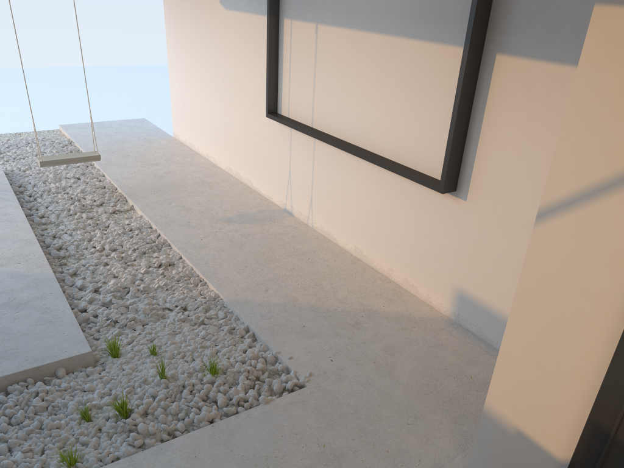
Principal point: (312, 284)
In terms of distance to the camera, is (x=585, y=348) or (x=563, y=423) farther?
(x=563, y=423)

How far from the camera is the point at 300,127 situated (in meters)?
3.93

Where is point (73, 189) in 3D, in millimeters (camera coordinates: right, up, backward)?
(-2146, 860, -4839)

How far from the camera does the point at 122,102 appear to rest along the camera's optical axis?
11.2 m

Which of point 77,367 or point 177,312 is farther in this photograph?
point 177,312

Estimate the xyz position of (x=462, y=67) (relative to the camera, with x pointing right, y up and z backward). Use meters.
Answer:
(0.73, 1.05, -2.60)

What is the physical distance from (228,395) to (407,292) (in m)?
1.45

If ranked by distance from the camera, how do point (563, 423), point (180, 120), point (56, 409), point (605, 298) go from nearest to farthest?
point (605, 298) < point (563, 423) < point (56, 409) < point (180, 120)

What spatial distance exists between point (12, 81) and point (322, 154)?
1175cm

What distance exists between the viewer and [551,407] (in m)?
1.76

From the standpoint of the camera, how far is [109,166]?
5374mm

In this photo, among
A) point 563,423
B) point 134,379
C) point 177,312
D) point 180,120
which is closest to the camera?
point 563,423

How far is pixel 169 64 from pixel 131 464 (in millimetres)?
5087

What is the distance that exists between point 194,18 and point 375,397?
4324 mm

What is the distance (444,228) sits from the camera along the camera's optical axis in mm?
3094

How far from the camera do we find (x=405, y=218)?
3.35 meters

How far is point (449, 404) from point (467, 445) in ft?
0.83

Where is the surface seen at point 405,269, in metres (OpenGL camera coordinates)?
(0.60, 0.10, -3.47)

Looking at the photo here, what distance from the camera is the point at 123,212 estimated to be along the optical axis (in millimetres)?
4505

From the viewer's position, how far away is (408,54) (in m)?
2.99

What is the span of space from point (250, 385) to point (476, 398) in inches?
43.4

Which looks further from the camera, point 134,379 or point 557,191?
point 134,379

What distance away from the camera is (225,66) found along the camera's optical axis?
4.91 meters
